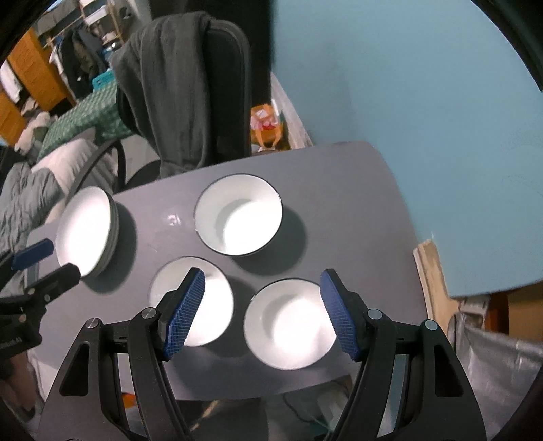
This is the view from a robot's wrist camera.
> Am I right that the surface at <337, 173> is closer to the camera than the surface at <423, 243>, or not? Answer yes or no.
no
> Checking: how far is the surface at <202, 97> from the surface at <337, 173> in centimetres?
28.6 centimeters
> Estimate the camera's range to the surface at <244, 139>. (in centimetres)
33.5 centimeters
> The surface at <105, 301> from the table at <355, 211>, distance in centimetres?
43.6 centimeters
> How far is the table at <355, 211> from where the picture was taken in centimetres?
30.0 centimeters
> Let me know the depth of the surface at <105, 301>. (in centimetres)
25.8 centimeters
